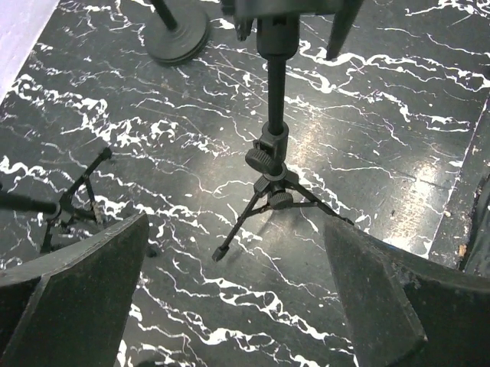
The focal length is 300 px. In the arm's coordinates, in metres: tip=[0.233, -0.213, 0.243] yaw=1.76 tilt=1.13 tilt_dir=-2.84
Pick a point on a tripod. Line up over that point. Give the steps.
Tripod: pixel (274, 151)
Where the gripper would land: (279, 246)
Offset right in the picture ≈ 0.013 m
Offset up in the picture ≈ 0.064 m
Picture right, in the arm's axes = (cos(yaw), sin(yaw)) = (cos(1.76), sin(1.76)) = (-0.188, 0.982)
Picture up, in the arm's axes = (-sin(yaw), cos(yaw)) = (-0.982, -0.188)
Move = offset right × picture right + offset up × picture up = 0.013 × (-0.188, 0.982) + 0.064 × (-0.982, -0.188) = (-0.065, 0.001) m
Target = tip + move = (0.233, -0.213) + (-0.065, 0.001) = (0.168, -0.212) m
Distance to move = √((-0.065)² + 0.001²) = 0.065 m
Lined up already (within 0.02 m)? 0.065 ≥ 0.02, so no
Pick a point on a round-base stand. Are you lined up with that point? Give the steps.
Round-base stand: pixel (171, 47)
Where the gripper would land: (279, 246)
Offset right in the picture ≈ -0.152 m
Offset up in the picture ≈ 0.292 m
Picture right, in the arm's axes = (cos(yaw), sin(yaw)) = (cos(1.76), sin(1.76)) = (-0.188, 0.982)
Picture up, in the arm's axes = (-sin(yaw), cos(yaw)) = (-0.982, -0.188)
Move = offset right × picture right + offset up × picture up = -0.152 × (-0.188, 0.982) + 0.292 × (-0.982, -0.188) = (-0.258, -0.204) m
Target = tip + move = (0.233, -0.213) + (-0.258, -0.204) = (-0.025, -0.417) m
Distance to move = √((-0.258)² + (-0.204)²) = 0.329 m
Lined up (within 0.02 m)? 0.329 ≥ 0.02, so no
